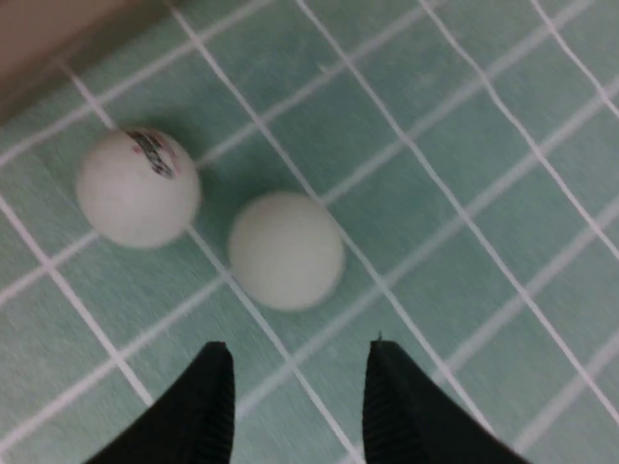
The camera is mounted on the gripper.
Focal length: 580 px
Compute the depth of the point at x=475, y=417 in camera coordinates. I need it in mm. It's about 228 mm away.
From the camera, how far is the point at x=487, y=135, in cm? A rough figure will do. About 26 cm from the camera.
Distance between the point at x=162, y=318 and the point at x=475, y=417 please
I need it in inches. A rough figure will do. ~5 in
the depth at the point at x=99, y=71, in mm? It's about 219 mm away.
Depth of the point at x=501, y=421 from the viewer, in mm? The camera is 230 mm from the point at x=501, y=421.
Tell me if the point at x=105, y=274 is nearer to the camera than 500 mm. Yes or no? Yes
